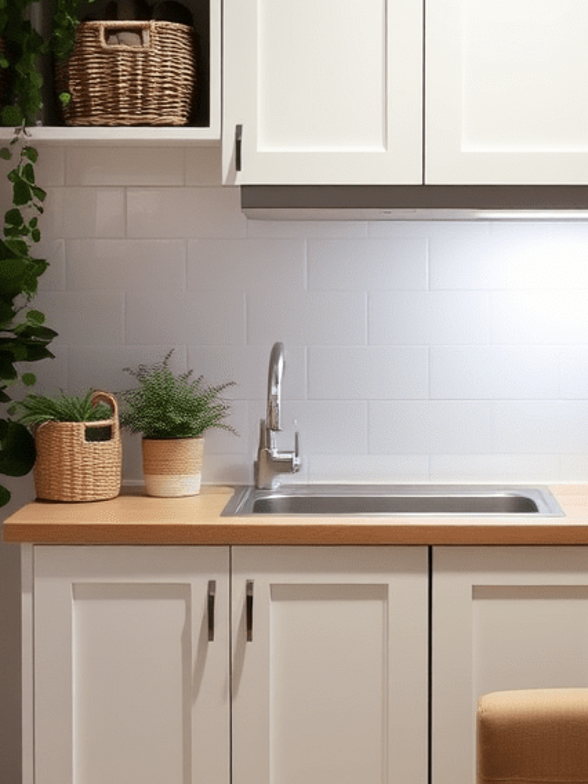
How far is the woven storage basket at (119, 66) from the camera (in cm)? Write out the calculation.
Edges: (58, 71), (197, 71)
Physical size ≈ 28.8 cm
Apparent size = 197 - 58 = 139 px
Focal length ≈ 1740 px
Depth = focal length · physical size / apparent size = 1740 · 28.8 / 139 = 360.5 cm
